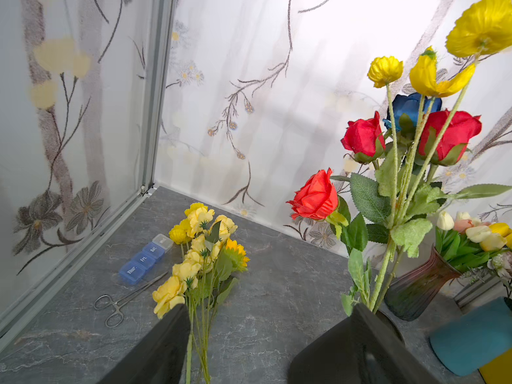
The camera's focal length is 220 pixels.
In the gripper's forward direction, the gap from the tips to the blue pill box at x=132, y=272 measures 24.2cm.
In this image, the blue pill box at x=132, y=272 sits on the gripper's left.
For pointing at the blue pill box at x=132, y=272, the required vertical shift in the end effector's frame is down.
